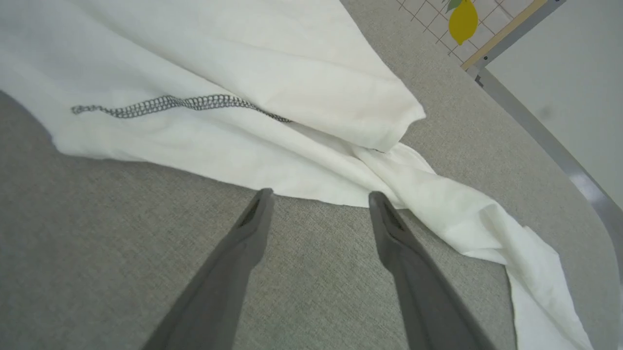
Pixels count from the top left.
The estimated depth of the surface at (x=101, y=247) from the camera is 108 millimeters.
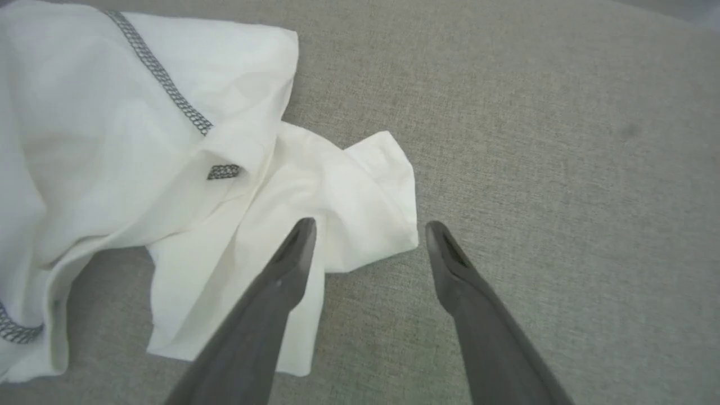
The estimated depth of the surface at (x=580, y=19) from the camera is 187 millimeters.
